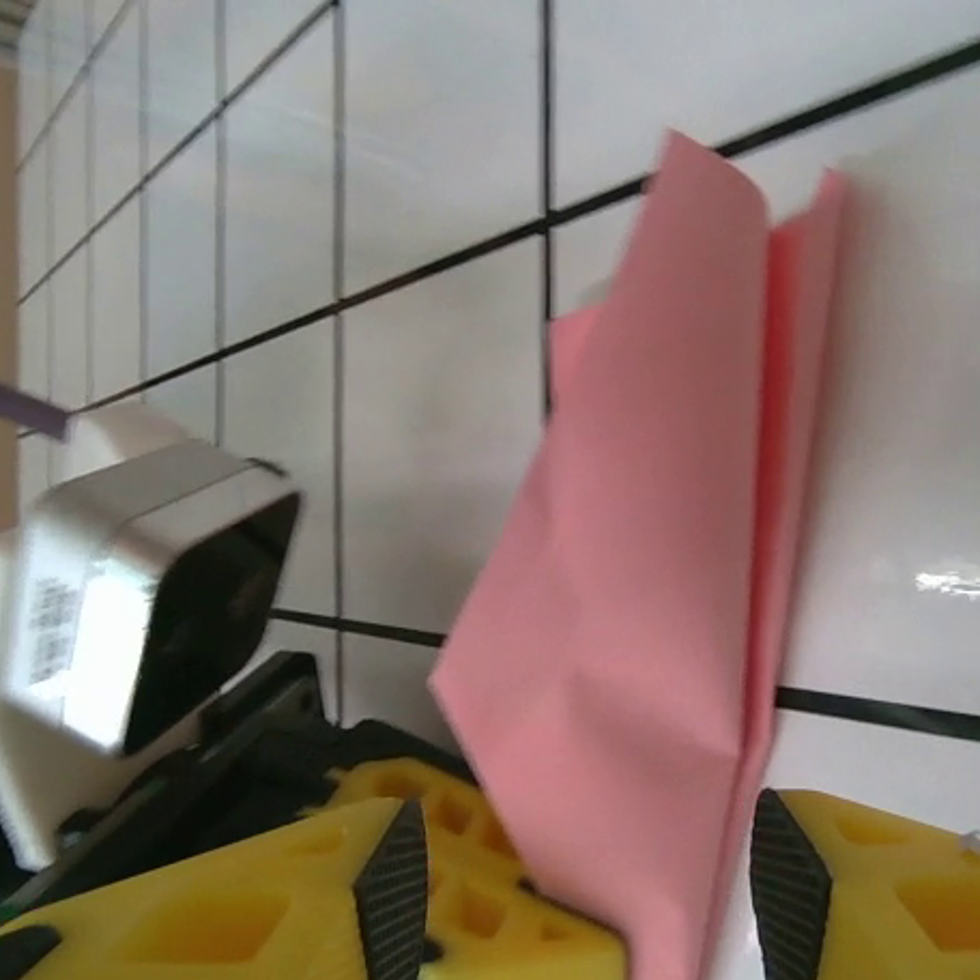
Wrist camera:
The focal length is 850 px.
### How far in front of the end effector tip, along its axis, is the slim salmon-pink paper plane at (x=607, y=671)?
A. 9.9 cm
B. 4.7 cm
B.

